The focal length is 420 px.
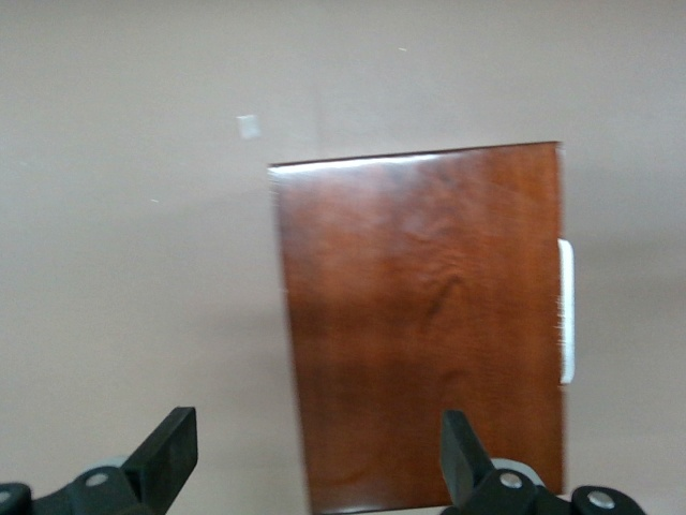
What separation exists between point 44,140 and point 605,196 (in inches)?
30.53

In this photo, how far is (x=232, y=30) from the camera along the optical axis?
543 mm

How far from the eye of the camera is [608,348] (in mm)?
604

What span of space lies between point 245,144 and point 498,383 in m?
0.428

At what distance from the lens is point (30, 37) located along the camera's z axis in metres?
0.542

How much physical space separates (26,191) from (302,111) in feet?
1.303

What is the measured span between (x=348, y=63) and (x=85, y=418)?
2.081 ft

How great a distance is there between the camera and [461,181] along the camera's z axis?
36.6 centimetres

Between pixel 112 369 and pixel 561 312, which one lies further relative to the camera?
pixel 112 369

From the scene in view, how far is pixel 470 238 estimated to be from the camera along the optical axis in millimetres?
372

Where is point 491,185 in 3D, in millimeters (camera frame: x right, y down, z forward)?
(128, -68, 366)

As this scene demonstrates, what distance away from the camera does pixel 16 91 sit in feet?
1.806

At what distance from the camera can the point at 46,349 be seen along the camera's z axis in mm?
596

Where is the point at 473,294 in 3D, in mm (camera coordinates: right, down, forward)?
(116, 30, 379)

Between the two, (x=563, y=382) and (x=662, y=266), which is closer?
(x=563, y=382)

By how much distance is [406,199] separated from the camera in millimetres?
368

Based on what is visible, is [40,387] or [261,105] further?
[40,387]

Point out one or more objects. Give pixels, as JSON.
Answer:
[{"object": "handle", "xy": [566, 311]}]
